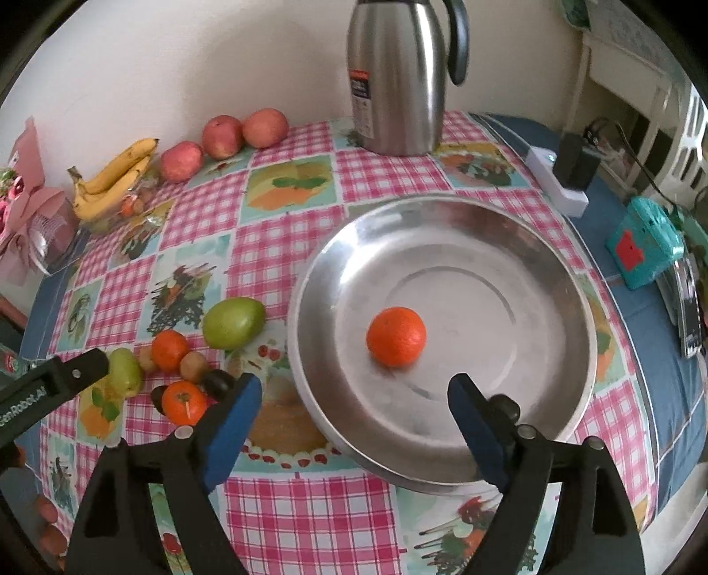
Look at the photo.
### I'd like the distance from the camera to the point at 170,187.
36.7 cm

### If you stretched a string from the point at 470,392 straight to the point at 472,337, how long would it be?
11.4 cm

### Estimate depth: the point at 486,137.
33.3 cm

### Please tell me the depth of the point at 470,392 as seen from the camera.
9.1 cm

